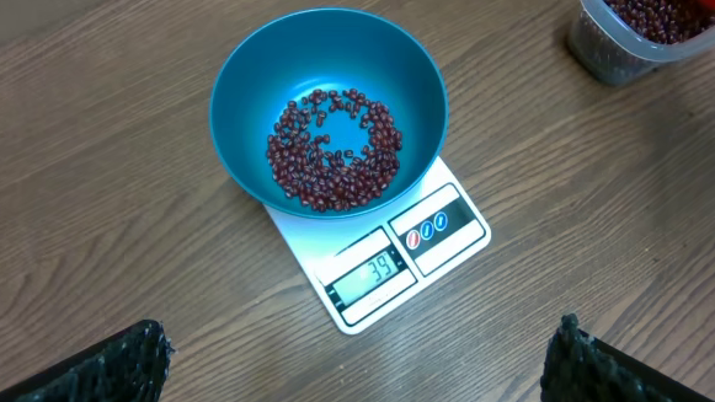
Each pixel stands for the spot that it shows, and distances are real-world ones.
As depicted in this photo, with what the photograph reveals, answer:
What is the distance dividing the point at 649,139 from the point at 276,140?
14.07 inches

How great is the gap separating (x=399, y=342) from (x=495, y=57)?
0.992ft

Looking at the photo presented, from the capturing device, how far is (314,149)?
0.33 m

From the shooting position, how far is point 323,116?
344 mm

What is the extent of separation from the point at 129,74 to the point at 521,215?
16.17 inches

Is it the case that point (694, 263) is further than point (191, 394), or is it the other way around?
point (694, 263)

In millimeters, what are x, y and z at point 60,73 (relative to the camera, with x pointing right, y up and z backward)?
(-305, 131, -411)

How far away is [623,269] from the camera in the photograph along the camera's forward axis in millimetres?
345

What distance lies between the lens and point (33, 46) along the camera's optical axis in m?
0.42

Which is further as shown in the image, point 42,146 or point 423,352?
point 42,146

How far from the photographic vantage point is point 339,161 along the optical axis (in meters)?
0.33

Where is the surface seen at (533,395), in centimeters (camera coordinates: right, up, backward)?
(14.0, -15.5, -31.3)

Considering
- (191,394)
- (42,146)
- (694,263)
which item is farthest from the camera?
(42,146)

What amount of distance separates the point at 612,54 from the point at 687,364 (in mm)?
275

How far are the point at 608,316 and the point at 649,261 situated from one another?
65 millimetres

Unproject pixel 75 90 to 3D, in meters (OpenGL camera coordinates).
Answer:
(-0.285, 0.112, -0.404)

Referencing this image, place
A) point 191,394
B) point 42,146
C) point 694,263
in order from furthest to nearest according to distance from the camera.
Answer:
point 42,146
point 694,263
point 191,394

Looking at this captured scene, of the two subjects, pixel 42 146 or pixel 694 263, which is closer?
pixel 694 263

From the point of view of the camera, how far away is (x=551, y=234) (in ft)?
1.16

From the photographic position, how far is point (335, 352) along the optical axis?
0.32 meters

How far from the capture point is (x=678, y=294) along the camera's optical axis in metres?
0.34

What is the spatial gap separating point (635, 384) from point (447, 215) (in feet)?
0.91

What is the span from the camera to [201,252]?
350 millimetres
